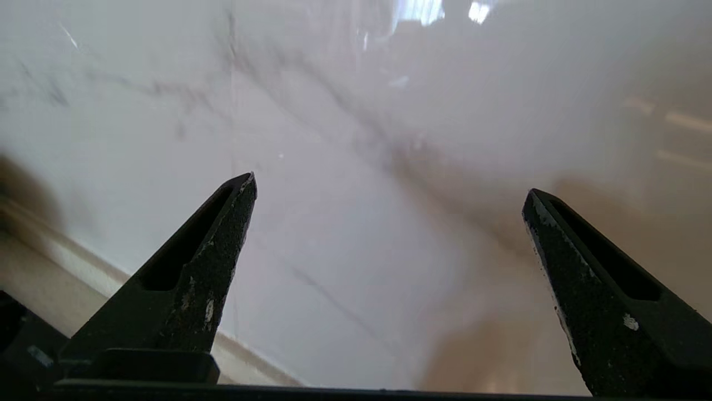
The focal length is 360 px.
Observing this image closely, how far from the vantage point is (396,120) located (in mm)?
186

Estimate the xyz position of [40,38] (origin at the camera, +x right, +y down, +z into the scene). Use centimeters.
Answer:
(-24.7, -12.9, 28.0)

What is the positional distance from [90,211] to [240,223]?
1.181ft

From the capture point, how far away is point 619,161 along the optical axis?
0.501 feet

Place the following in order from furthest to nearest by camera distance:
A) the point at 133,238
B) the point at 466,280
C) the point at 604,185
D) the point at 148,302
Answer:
the point at 133,238, the point at 466,280, the point at 604,185, the point at 148,302

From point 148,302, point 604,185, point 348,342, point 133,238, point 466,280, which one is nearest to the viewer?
point 148,302

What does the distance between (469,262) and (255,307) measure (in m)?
0.203

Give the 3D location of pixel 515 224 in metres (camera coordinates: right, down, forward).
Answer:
(0.081, 0.010, 0.186)

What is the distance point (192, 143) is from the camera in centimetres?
26.1

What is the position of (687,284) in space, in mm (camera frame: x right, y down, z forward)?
(150, 36, 163)

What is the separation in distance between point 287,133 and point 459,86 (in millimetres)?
105

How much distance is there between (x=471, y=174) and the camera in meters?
0.183

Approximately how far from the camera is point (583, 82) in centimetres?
14.5

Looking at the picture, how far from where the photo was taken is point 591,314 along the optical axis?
8.3cm

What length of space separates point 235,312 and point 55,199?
0.249 metres

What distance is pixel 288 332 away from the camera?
31.9 cm

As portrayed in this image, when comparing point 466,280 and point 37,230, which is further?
point 37,230

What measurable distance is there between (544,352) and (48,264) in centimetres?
53.7

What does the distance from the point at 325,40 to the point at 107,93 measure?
200 millimetres

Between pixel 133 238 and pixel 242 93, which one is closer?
pixel 242 93

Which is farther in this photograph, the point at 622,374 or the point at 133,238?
the point at 133,238

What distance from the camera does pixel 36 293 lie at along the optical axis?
1.307 ft

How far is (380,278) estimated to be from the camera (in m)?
0.243
